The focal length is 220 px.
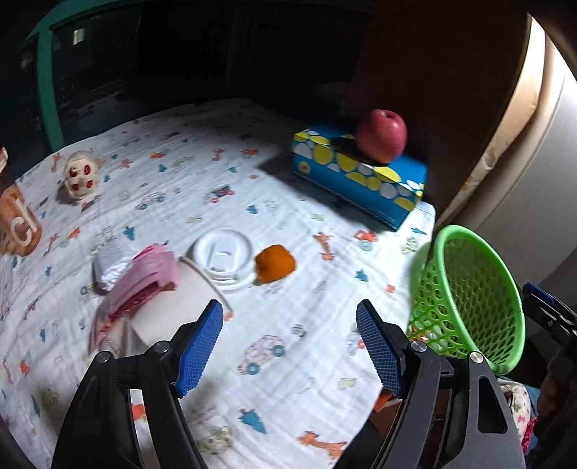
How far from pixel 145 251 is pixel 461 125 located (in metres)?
0.534

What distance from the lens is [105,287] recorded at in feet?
0.613

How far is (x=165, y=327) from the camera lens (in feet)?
0.513

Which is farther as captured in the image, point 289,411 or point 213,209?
point 213,209

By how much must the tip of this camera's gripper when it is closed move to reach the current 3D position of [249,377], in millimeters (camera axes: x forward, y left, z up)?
(54, 37, -93)

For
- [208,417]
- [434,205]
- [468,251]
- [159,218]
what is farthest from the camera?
[434,205]

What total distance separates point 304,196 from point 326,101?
1.252 ft

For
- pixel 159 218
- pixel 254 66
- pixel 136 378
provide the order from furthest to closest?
1. pixel 254 66
2. pixel 159 218
3. pixel 136 378

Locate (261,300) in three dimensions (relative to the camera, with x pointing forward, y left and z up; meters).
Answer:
(0.240, 0.029, -0.061)

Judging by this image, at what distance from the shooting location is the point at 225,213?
313 mm

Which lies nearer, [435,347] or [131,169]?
[435,347]

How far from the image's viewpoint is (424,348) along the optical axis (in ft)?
0.219

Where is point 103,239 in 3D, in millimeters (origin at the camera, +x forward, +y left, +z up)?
(244, 271, 10)

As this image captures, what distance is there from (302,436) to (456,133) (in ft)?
1.674

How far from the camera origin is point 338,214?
1.138ft

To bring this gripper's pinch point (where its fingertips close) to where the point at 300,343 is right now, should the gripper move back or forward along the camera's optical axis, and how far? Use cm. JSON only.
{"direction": "forward", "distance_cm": 8.4}

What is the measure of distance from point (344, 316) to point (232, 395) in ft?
0.487

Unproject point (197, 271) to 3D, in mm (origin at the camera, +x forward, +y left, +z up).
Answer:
(182, 79, -23)

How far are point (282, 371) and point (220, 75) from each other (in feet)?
2.712

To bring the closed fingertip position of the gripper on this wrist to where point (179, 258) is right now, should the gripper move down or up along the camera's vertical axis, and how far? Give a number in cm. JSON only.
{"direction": "up", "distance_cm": 2.2}

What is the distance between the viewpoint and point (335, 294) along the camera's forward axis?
0.839 ft

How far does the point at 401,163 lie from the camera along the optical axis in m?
0.324

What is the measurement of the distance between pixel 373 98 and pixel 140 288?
1.603 ft

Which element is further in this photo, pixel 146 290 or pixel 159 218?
pixel 159 218

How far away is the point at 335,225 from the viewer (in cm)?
33.0

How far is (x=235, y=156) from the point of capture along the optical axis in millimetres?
410

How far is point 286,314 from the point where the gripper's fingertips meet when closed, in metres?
0.111
